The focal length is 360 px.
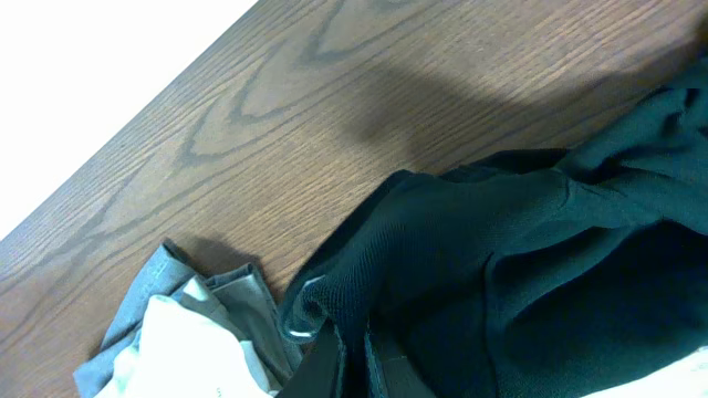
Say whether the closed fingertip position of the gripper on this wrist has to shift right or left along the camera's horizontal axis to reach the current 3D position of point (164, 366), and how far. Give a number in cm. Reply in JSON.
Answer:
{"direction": "left", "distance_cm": 17.2}

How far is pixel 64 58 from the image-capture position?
36.2 cm

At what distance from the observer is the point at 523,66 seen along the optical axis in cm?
32.4

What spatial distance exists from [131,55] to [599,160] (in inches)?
18.47

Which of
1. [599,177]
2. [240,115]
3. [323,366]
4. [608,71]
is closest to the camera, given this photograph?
[323,366]

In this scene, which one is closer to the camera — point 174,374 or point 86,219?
point 174,374

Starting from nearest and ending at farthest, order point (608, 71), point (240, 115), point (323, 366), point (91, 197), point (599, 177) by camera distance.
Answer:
point (323, 366) < point (599, 177) < point (608, 71) < point (240, 115) < point (91, 197)

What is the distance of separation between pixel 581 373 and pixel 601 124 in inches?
7.89

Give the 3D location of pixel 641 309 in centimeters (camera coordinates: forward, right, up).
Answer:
(24.9, 20.0, -7.7)

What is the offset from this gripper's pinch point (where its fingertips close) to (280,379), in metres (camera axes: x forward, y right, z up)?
(0.253, -0.073, -0.142)

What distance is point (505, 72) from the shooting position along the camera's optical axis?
329mm

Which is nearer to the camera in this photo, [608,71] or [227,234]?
[608,71]

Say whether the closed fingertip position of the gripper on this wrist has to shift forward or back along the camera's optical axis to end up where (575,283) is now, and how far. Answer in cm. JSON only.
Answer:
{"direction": "forward", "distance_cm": 16.4}

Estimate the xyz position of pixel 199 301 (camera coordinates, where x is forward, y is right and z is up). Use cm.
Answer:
(34.3, -15.0, -9.8)

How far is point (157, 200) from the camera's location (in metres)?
0.458

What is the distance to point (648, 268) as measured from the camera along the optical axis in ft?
0.839

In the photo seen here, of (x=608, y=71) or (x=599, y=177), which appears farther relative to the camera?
(x=608, y=71)

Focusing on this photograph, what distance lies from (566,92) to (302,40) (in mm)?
272

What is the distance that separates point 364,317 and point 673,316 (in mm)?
274

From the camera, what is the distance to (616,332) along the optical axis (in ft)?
0.816

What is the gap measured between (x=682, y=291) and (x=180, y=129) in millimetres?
513

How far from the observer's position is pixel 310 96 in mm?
393

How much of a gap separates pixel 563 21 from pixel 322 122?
243 millimetres

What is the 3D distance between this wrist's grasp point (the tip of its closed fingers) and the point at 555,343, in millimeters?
221

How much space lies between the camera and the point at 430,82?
351 mm

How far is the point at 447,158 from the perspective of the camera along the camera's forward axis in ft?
1.129

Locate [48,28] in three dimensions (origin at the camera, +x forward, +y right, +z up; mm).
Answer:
(330, -286, 159)
